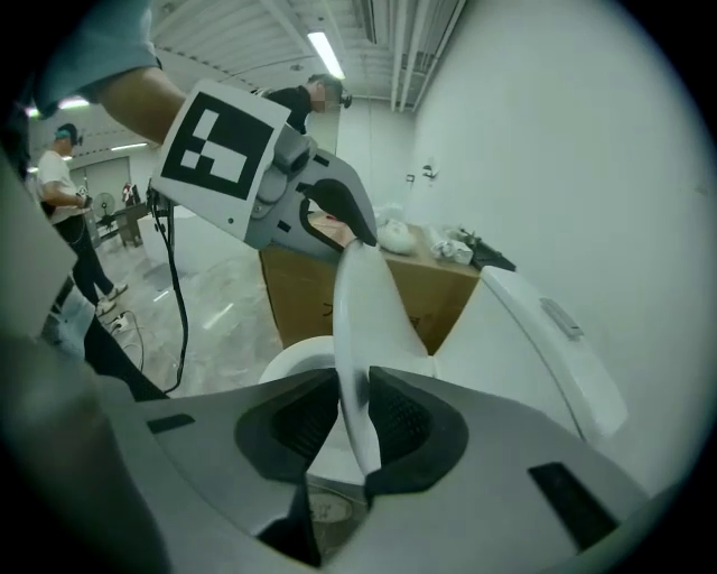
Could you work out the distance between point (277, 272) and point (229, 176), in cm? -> 50.5 cm
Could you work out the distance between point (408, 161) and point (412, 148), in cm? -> 29.5 cm
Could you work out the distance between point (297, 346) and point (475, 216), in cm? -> 91.7 cm
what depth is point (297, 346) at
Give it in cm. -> 46.5 cm
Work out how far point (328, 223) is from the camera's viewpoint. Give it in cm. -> 75.8 cm
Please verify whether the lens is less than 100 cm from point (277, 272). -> yes
